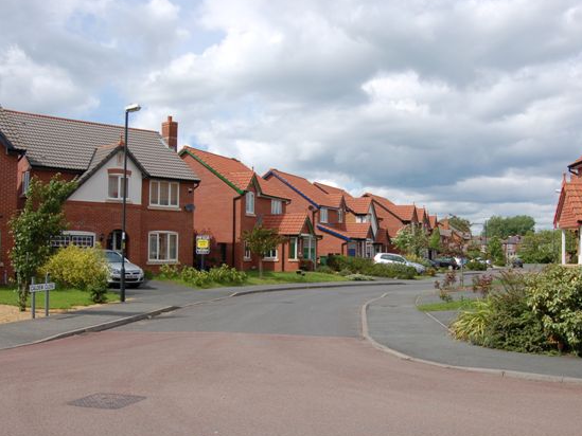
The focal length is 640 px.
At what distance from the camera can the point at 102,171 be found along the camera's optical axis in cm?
3403

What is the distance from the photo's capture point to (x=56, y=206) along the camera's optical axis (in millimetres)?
20001

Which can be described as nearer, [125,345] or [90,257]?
[125,345]

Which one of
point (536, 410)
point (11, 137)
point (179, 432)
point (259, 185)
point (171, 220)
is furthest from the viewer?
point (259, 185)

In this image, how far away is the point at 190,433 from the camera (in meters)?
6.88

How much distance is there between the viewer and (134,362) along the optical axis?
11.8 meters

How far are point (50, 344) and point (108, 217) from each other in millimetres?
19732

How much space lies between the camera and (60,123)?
38327 mm

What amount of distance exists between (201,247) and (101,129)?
39.5ft

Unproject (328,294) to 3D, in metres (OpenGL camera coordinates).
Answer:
(1.87, -3.88, -32.06)

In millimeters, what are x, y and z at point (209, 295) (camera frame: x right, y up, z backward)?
(-3662, -3498, -28661)

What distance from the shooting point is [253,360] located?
39.3 ft

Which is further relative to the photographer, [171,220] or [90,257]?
[171,220]

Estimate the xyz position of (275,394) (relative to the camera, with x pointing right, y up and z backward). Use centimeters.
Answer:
(-22, -247, -891)

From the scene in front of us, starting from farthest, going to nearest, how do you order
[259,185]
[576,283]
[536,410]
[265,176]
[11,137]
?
[265,176] → [259,185] → [11,137] → [576,283] → [536,410]

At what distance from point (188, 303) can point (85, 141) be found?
16824 millimetres

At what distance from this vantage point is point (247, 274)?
133 feet

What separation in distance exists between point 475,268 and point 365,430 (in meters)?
65.4

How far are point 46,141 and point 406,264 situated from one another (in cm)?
3080

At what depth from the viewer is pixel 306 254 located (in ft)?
167

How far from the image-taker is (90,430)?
7.06 metres

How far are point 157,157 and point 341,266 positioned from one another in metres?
18.9

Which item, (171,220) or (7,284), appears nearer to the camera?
(7,284)
